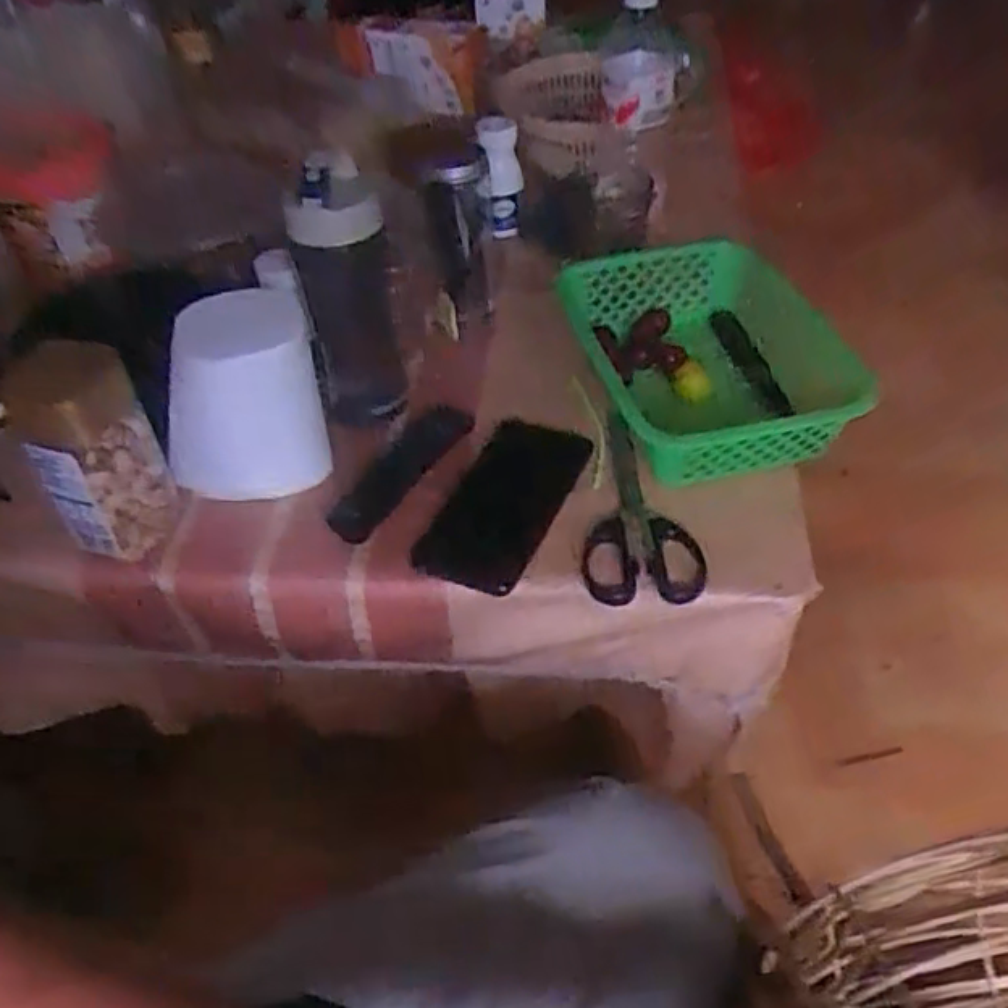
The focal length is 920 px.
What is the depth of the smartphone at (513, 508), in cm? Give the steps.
Edges: (554, 426), (454, 584)
True span across the view ≈ 13.5 cm
Apparent span = √((554 − 454)² + (584 − 426)²) = 187 px
Depth = focal length × true span ÷ apparent span = 920 × 13.5 ÷ 187 = 66.4 cm
